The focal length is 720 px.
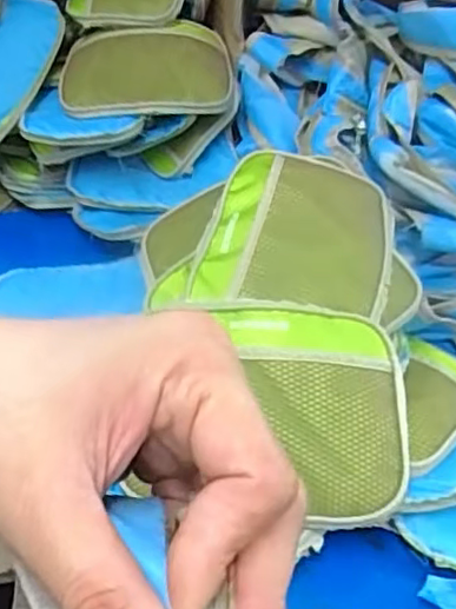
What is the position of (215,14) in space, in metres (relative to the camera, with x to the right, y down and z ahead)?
(-0.015, -0.331, 0.804)

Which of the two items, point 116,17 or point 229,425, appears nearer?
point 229,425

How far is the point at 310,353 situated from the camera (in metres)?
0.473

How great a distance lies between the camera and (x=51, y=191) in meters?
0.772

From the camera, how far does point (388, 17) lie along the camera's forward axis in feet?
2.584

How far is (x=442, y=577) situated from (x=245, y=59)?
0.550 meters

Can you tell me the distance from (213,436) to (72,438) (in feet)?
0.124

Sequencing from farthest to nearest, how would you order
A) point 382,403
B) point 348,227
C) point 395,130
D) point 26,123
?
point 26,123 → point 395,130 → point 348,227 → point 382,403

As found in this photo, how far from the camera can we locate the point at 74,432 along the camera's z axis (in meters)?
0.192

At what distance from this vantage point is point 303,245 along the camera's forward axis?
1.760 feet

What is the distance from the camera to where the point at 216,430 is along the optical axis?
189 mm

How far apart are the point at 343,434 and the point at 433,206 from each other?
0.836 feet

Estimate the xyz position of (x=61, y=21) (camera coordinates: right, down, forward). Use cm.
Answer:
(-18.4, -31.4, 77.0)

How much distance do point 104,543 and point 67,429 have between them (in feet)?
0.099

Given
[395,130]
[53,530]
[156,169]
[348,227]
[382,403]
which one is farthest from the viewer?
[156,169]

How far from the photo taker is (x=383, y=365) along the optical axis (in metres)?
0.488

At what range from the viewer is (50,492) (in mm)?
185

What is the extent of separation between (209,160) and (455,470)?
1.392 ft

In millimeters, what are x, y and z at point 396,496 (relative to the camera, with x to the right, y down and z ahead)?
(105, 119, 467)

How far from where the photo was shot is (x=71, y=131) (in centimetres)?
72.7

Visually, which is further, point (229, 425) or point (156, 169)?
point (156, 169)

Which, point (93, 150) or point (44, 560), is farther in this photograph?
point (93, 150)

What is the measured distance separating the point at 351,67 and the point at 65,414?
546mm
